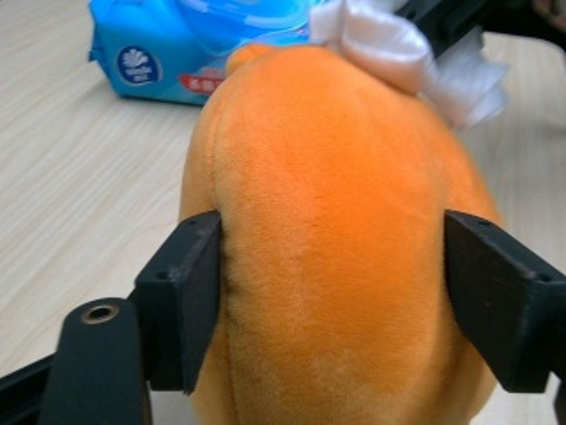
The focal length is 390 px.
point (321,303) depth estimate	78 millimetres.
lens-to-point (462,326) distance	84 millimetres.
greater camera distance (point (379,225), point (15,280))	Point (15,280).
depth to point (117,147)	265 millimetres.
